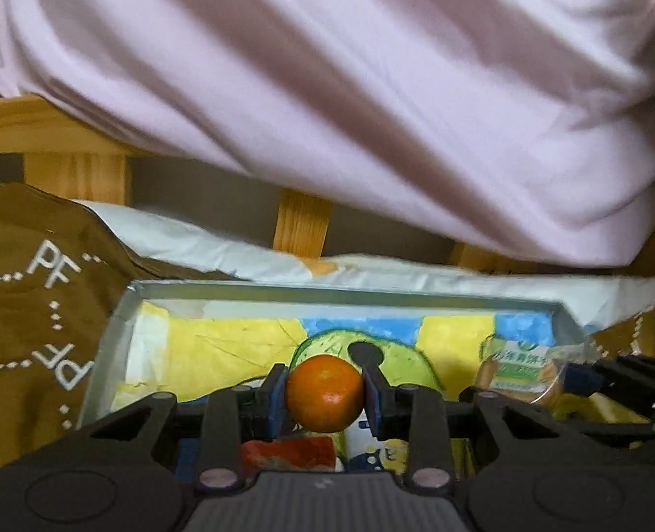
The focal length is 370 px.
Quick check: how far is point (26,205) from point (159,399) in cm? The 3D distance between point (26,205) and point (159,399) comes to 22.4 centimeters.
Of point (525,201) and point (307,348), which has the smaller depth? Looking at point (525,201) and point (307,348), the camera sits closer to point (307,348).
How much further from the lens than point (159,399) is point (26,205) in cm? Depth-wise, point (26,205) exceeds point (159,399) by 10.8 centimeters.
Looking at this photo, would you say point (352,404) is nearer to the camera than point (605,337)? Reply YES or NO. YES
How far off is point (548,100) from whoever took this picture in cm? In this image, the depth of point (548,100) is roughly 30.5 centimeters.
